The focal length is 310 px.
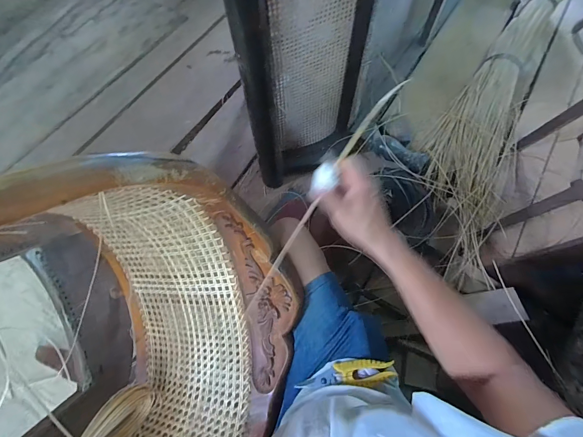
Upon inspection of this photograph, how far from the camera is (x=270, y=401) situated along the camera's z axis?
1.935 feet

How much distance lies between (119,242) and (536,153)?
1435mm

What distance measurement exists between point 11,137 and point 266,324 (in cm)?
126.1

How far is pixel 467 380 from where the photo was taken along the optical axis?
38.4 cm

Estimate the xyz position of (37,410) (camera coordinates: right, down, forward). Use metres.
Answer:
(-0.721, 0.547, 0.882)

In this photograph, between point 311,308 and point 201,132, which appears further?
point 201,132

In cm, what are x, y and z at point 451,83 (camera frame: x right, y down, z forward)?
(63.9, -54.1, 124.3)

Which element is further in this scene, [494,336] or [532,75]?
[532,75]

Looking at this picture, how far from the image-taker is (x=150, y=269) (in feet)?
2.03

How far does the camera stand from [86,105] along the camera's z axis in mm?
1301

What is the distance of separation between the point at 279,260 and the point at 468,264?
70.0 centimetres

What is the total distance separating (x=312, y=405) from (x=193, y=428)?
0.28 meters

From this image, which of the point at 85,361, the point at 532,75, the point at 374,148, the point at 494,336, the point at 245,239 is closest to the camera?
the point at 494,336

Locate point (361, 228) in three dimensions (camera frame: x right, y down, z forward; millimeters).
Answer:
(92, 13, 410)

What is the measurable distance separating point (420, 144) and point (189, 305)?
3.343 feet

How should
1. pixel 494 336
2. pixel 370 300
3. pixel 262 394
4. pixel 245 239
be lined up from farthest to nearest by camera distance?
pixel 370 300
pixel 262 394
pixel 245 239
pixel 494 336

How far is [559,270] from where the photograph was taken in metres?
0.79

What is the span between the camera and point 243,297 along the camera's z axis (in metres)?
0.59

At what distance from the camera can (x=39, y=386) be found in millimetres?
912

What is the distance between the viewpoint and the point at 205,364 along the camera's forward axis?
63.7 cm

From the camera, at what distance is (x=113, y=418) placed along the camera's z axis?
1.874 feet

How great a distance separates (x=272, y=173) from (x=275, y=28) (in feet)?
1.43

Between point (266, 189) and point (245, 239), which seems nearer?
point (245, 239)
